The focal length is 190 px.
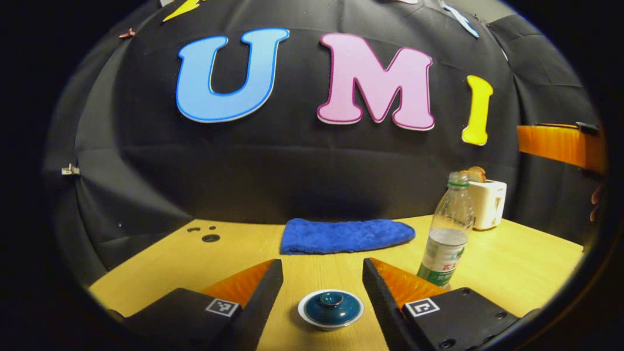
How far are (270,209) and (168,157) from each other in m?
0.366

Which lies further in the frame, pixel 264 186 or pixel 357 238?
pixel 264 186

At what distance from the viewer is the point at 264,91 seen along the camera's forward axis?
0.405 meters

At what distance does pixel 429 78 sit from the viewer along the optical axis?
1.344 feet

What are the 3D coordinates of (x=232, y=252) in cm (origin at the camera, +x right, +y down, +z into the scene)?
(-19.4, 21.3, 38.8)

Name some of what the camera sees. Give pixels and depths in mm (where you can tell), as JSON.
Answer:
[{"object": "white toaster", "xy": [488, 202]}, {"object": "teacup", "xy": [331, 321]}, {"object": "bottle", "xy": [448, 230], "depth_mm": 181}, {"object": "blue towel", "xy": [345, 236], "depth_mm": 460}]

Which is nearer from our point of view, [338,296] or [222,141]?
[338,296]

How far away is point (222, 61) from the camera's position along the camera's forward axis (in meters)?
0.361

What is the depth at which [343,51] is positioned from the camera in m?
0.382

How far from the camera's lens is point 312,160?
18.86 inches

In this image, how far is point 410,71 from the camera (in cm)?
40.2

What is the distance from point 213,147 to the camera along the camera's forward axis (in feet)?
1.451

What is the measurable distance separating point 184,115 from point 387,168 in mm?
590

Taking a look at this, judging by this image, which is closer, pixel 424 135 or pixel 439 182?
pixel 424 135

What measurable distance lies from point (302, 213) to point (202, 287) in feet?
1.204

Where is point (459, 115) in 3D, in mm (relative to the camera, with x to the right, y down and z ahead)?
(481, -225, 438)

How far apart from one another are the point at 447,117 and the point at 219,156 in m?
0.689

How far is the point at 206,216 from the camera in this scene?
0.556 meters
